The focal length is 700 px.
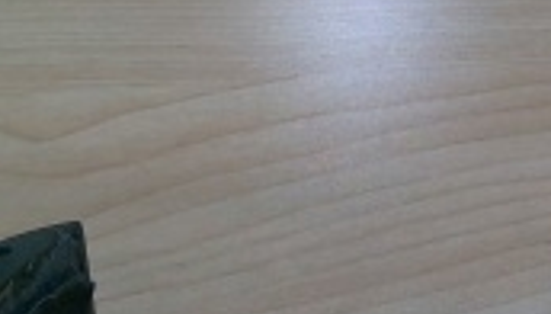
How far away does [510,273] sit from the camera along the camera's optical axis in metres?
0.131

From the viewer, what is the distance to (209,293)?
0.127 meters

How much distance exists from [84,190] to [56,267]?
2.53 inches

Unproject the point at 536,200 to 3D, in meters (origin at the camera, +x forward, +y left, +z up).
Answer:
(0.144, -0.056, -0.009)

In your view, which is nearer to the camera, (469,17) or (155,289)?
(155,289)

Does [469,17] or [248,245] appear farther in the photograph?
[469,17]

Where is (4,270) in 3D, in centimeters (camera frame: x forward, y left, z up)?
(7.5, 2.8, -1.2)

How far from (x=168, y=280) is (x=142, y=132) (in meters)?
0.038

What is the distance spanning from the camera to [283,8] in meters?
0.187

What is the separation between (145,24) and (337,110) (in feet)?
0.174

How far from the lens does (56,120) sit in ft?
0.511

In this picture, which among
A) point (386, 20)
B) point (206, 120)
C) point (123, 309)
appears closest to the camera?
point (123, 309)

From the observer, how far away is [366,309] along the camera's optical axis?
125 mm

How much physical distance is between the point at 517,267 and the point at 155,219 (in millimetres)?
71

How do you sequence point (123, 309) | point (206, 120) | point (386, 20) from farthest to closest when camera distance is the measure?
point (386, 20) → point (206, 120) → point (123, 309)

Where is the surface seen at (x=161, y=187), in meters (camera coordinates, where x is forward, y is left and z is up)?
(0.144, 0.022, -0.006)

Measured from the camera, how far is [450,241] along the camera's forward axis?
0.136 meters

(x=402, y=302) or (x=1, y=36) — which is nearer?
(x=402, y=302)

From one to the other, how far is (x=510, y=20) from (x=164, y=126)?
9.9 centimetres

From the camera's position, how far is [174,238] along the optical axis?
13.5 cm

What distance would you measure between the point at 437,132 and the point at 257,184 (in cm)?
4.4

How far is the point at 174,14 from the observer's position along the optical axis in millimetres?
182

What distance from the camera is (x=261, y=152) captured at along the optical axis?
0.151 meters
